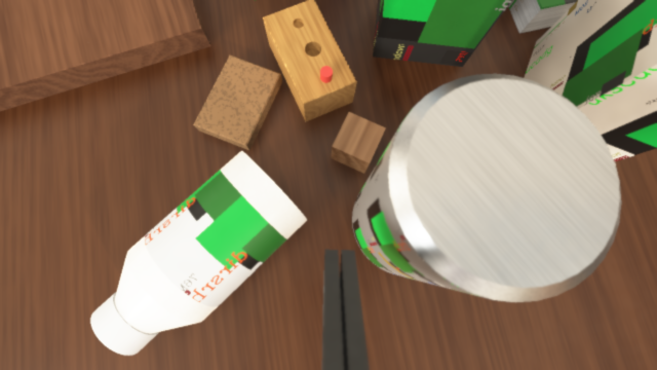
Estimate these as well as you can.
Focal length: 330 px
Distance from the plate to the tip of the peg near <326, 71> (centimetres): 0.7 centimetres
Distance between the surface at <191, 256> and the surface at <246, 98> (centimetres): 10.8 centimetres
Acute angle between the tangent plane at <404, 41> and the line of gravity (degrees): 0 degrees
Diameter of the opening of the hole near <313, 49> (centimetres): 1.0 centimetres
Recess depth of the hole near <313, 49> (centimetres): 0.8 centimetres
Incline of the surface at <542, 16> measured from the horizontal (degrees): 90 degrees
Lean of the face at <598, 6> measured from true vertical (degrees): 0 degrees
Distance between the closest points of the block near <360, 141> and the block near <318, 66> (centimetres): 1.4 centimetres
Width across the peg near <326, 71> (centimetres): 0.7 centimetres
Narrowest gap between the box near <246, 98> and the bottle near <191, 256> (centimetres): 1.4 centimetres
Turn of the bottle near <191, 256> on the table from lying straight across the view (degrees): 44 degrees
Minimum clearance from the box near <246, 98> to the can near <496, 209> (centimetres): 7.6 centimetres
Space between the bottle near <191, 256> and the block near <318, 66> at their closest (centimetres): 4.6 centimetres
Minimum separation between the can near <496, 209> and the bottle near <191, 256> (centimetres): 2.7 centimetres
